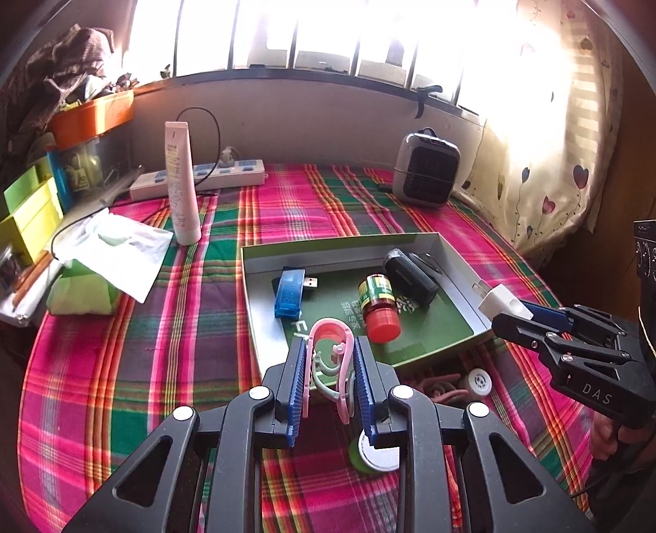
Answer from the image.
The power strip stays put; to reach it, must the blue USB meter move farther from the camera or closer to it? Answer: farther
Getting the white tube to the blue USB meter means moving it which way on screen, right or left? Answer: right
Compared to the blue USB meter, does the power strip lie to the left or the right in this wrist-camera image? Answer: left
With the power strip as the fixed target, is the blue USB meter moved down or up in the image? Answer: up
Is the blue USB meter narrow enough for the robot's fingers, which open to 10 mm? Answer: no
